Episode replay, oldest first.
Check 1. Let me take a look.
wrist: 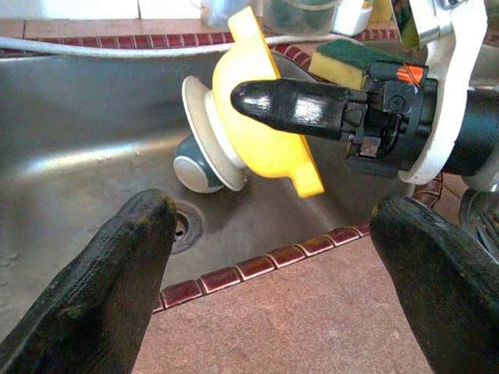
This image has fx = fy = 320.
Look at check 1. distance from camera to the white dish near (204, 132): 22.0 centimeters
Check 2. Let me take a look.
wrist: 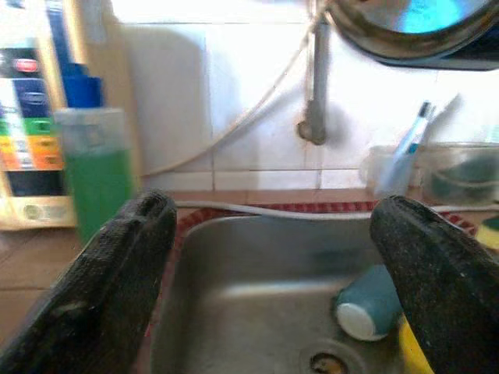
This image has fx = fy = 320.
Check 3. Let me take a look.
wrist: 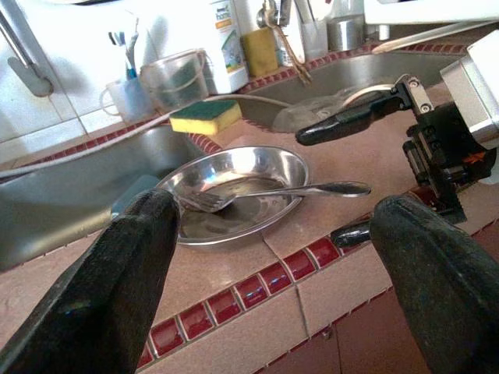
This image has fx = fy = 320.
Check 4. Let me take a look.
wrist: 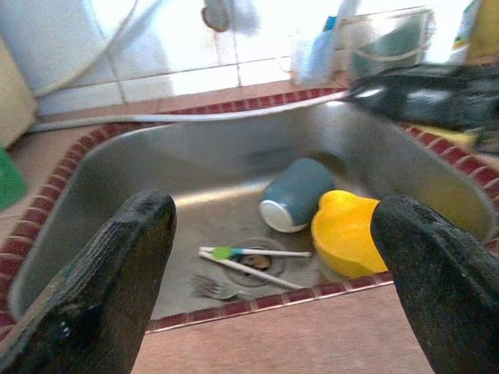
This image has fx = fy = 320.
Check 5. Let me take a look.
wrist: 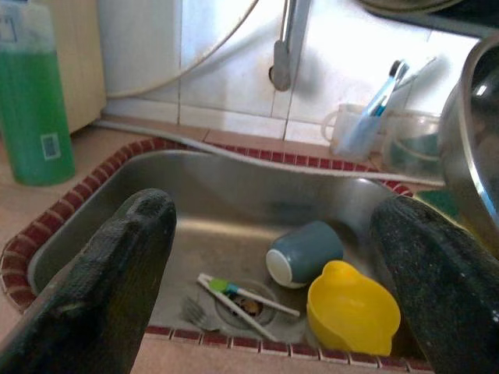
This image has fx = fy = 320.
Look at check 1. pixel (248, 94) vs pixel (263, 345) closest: pixel (263, 345)
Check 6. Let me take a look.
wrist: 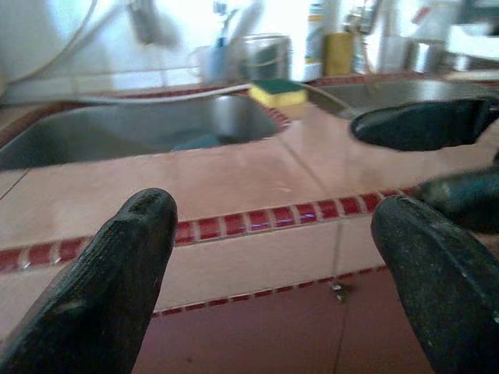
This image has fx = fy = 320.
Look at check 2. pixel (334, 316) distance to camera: 49.1 centimeters
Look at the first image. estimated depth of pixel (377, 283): 17.6 centimeters
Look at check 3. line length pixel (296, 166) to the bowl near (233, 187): 7.3 centimeters
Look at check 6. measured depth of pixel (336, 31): 75.8 centimeters
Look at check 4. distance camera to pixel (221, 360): 16.6 centimeters
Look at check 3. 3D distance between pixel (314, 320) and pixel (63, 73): 63.1 centimeters
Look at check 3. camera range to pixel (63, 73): 59.6 centimeters
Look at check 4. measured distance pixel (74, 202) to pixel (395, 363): 33.9 centimeters
